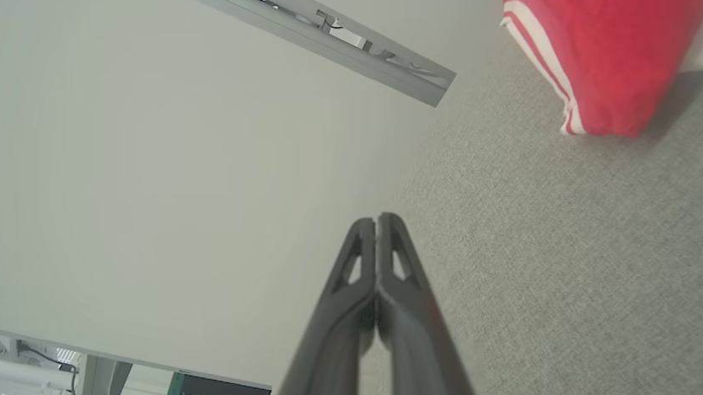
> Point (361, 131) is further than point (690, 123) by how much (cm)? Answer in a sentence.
Along the optical axis, point (361, 131) is offset behind point (690, 123) by 62 centimetres.
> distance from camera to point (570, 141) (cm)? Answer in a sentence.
The scene depth at point (570, 141) is 21 centimetres.
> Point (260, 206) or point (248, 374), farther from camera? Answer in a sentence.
Between point (248, 374) and point (260, 206), the one that lies farther from the camera is point (248, 374).
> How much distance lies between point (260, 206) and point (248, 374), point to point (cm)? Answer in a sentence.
Point (260, 206) and point (248, 374) are 56 centimetres apart.
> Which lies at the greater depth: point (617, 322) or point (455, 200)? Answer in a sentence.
As for point (617, 322) and point (455, 200), the farther away is point (455, 200).
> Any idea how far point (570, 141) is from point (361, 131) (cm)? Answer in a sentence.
The Euclidean distance from point (570, 141) to point (361, 131) measures 58 centimetres.
